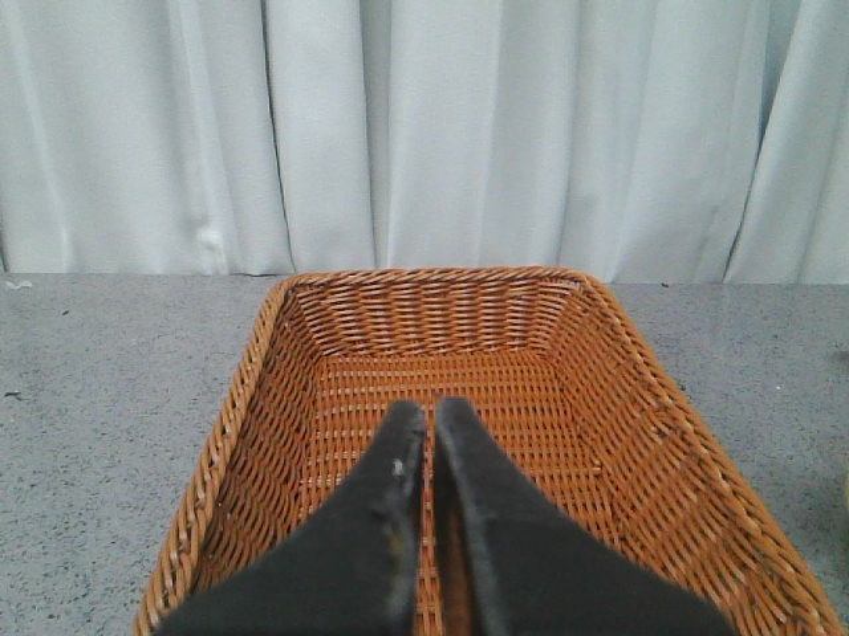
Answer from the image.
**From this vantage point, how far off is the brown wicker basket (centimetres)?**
About 46.0 cm

